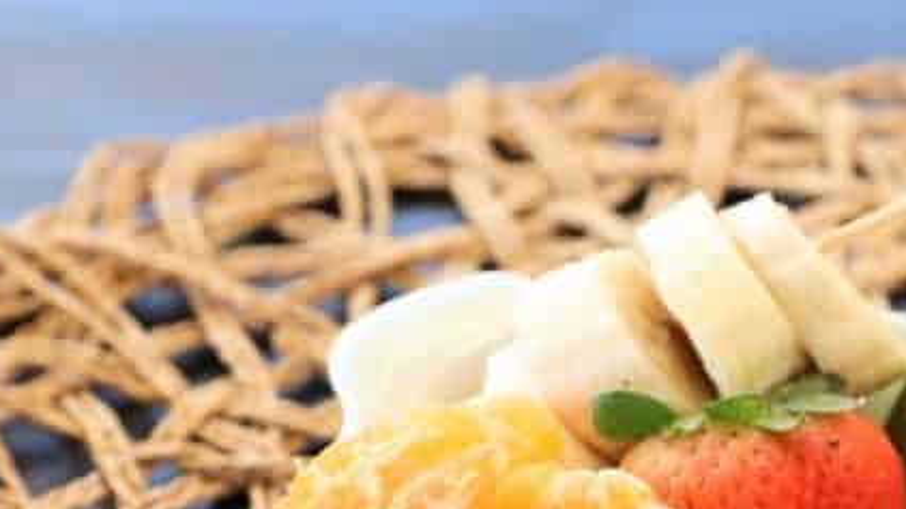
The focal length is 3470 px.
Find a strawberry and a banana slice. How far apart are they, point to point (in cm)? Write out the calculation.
Strawberry: at (784, 482), depth ≈ 52.5 cm
Banana slice: at (600, 340), depth ≈ 53.9 cm
Gap across the image ≈ 3.7 cm
Depth gap = 53.9 - 52.5 = 1.4 cm
Total distance = √(gap across the image² + depth gap²) = √(3.7² + 1.4²) = 4.0 cm
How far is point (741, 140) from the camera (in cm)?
71.5
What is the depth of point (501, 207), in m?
0.687
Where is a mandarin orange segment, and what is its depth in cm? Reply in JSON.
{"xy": [378, 499], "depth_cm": 49.6}
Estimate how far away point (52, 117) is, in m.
0.731
